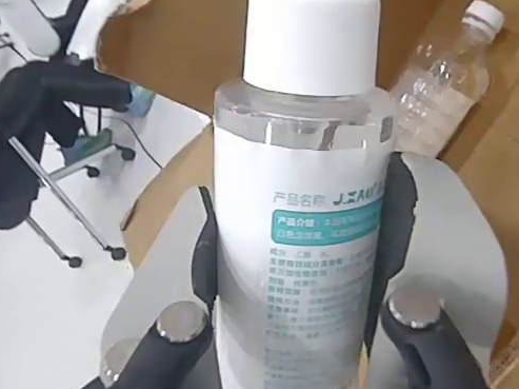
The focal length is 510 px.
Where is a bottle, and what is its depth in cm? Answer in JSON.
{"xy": [305, 127], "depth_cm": 9.8}
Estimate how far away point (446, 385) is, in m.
0.073
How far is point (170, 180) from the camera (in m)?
0.416
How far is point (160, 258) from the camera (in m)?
0.106
